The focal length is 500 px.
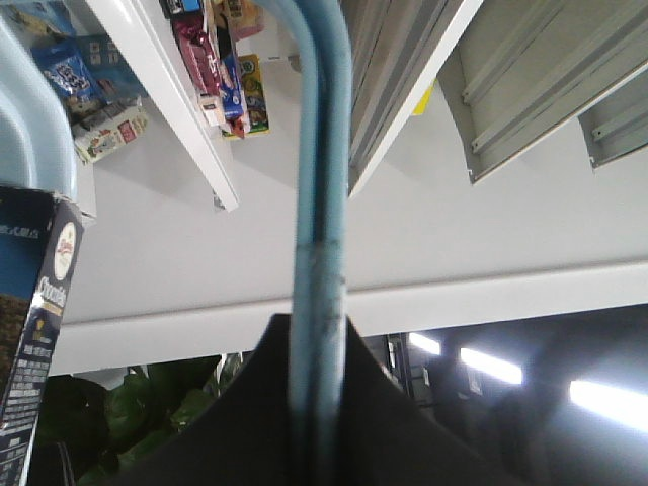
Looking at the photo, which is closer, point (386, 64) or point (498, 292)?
point (386, 64)

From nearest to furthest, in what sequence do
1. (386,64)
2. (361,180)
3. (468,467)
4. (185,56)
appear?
(468,467)
(185,56)
(386,64)
(361,180)

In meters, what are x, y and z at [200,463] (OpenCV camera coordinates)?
(-0.013, 0.028, 0.059)

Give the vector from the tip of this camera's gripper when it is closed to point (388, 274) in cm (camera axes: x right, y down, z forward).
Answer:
(18.8, 10.3, 111.5)

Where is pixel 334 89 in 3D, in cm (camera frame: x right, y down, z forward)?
(0.4, -2.4, 9.0)

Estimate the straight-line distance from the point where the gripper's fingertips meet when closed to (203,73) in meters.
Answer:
0.546

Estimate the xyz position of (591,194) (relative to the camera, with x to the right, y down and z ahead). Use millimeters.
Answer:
(702, -66, 1265)

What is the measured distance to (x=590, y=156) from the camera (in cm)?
116.3

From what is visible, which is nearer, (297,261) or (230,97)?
(297,261)

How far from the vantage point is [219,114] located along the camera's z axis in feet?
2.342

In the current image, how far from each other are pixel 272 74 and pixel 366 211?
42.8 centimetres

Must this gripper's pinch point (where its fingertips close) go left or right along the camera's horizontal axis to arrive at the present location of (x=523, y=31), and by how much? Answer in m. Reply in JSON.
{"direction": "right", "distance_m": 0.368}

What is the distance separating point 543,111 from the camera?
2.819 ft

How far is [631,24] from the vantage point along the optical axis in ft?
2.039

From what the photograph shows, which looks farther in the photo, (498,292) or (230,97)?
(498,292)

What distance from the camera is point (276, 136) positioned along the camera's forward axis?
128.5 centimetres

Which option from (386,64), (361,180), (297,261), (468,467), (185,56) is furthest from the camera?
(361,180)

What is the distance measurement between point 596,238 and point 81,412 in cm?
150.8

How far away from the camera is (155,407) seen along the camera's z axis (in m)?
1.442

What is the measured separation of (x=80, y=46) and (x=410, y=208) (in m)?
0.818

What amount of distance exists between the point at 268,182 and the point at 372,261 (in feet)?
1.076

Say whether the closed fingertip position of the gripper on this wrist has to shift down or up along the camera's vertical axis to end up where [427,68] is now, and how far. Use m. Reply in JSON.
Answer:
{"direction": "up", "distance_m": 0.193}

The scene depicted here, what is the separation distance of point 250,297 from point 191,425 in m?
1.192

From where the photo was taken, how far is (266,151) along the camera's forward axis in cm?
128.0

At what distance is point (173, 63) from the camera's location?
1.708 feet

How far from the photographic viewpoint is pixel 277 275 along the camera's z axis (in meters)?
1.248

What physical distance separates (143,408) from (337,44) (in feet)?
4.947
